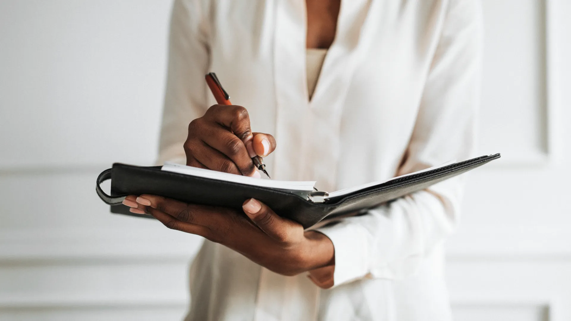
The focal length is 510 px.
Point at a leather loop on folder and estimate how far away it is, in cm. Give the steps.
Pixel: (103, 194)
Endpoints: (100, 174), (114, 204)
Apparent size = √((114 − 100)² + (204 − 174)²) = 33 px
Physical size ≈ 3.0 cm
Distance = focal length × physical size / apparent size = 510 × 3.0 / 33 = 46.4 cm
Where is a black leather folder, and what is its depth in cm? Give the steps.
Pixel: (271, 196)
Endpoints: (99, 190), (499, 156)
Apparent size = √((499 − 99)² + (190 − 156)²) = 401 px
Physical size ≈ 33.9 cm
Distance = focal length × physical size / apparent size = 510 × 33.9 / 401 = 43.1 cm
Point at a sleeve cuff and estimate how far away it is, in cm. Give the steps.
Pixel: (348, 251)
Endpoints: (343, 221), (353, 280)
Apparent size = √((353 − 343)² + (280 − 221)²) = 60 px
Physical size ≈ 6.9 cm
Distance = focal length × physical size / apparent size = 510 × 6.9 / 60 = 58.6 cm
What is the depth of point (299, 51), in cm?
68.0
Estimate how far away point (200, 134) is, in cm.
50.2
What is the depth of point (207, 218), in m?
0.48
